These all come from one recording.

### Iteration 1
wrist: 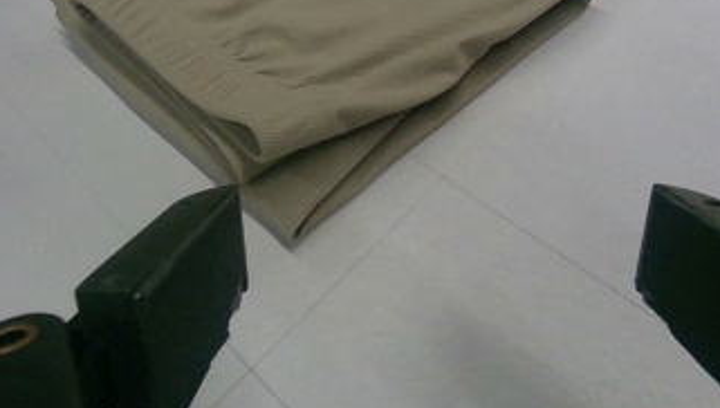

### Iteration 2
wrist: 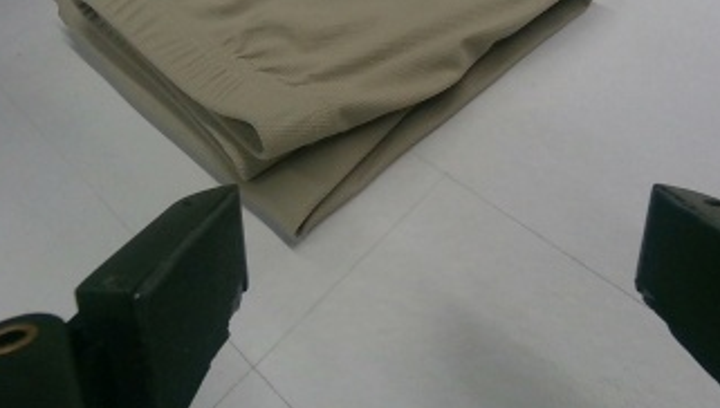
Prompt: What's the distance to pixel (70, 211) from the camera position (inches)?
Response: Approx. 8 in

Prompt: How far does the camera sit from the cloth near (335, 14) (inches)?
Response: Approx. 8 in

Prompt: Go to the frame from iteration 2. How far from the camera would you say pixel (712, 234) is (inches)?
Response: Approx. 3 in

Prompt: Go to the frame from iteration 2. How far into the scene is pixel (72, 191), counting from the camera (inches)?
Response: Approx. 8 in

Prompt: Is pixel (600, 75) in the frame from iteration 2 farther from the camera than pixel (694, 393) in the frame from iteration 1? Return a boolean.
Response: True

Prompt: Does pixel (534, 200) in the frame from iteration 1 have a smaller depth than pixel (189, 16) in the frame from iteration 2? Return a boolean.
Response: True

